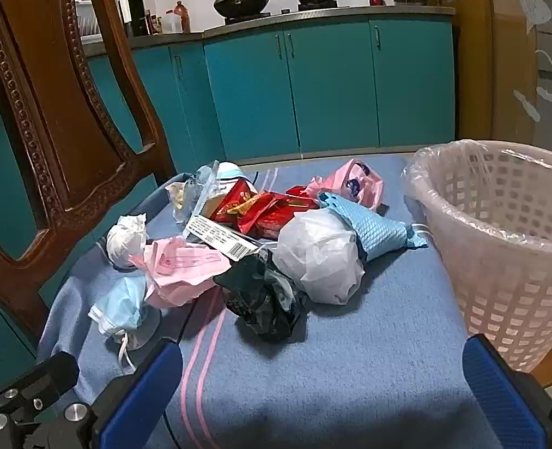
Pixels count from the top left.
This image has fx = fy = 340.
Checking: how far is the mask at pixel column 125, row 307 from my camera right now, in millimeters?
251mm

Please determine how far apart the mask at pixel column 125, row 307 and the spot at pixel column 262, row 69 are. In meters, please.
1.575m

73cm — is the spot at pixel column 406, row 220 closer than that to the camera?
yes

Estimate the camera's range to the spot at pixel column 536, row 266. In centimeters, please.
21.4cm

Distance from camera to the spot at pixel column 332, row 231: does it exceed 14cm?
yes

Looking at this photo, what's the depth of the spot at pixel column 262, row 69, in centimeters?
157.6cm

